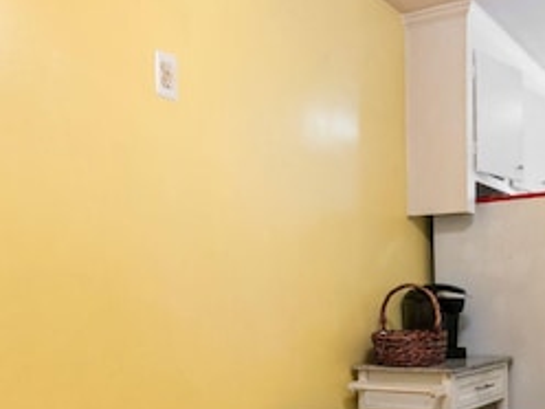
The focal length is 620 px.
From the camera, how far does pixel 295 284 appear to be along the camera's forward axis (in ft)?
7.35

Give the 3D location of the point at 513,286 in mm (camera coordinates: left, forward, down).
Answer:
(-1070, 2601, 356)

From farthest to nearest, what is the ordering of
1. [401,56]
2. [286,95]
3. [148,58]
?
[401,56]
[286,95]
[148,58]

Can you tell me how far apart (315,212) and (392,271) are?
580mm

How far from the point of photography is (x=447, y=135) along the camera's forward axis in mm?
2785

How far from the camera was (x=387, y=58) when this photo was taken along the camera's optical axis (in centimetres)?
286

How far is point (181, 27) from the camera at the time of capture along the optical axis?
6.59 ft

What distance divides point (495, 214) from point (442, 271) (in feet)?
1.25

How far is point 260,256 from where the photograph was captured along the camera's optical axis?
2134mm

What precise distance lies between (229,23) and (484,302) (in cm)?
155

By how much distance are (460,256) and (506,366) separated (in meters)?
0.57

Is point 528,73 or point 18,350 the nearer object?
point 18,350

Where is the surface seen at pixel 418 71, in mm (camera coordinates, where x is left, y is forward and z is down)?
(-688, 2915, -611)

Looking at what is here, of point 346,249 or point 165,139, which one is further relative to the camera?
point 346,249

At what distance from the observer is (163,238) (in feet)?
6.13

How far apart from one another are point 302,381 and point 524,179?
5.76ft

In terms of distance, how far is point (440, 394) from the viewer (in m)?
2.16

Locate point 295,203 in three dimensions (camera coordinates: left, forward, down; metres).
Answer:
(-0.10, 2.29, 0.00)

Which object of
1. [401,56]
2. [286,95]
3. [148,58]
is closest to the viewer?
[148,58]

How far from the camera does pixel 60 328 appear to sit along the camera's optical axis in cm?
163

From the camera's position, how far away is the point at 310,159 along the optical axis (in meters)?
2.37

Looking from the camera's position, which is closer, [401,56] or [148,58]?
[148,58]

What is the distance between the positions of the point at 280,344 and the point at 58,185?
858 millimetres
